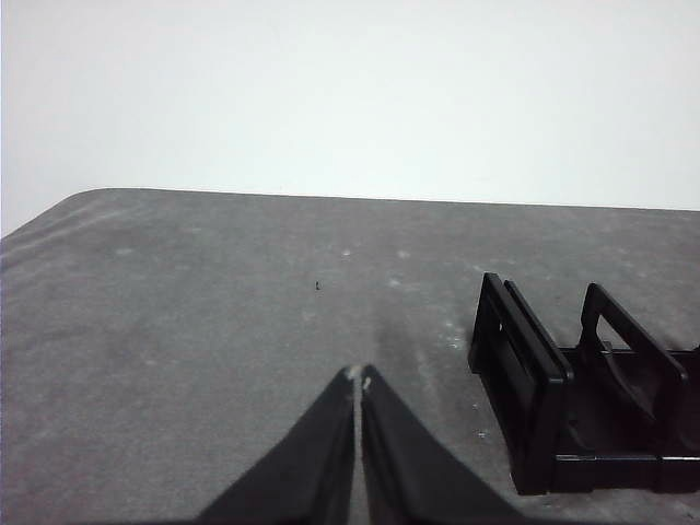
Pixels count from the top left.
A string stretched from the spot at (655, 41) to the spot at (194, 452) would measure 738 millimetres.
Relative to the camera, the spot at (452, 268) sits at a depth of 538 millimetres.
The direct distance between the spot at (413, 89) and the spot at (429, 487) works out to 677 millimetres.
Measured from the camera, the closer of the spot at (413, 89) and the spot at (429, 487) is the spot at (429, 487).
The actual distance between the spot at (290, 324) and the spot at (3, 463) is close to 210 millimetres.
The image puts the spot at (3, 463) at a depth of 277 millimetres.
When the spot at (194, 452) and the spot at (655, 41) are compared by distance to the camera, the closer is the spot at (194, 452).
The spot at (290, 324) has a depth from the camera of 421 millimetres.
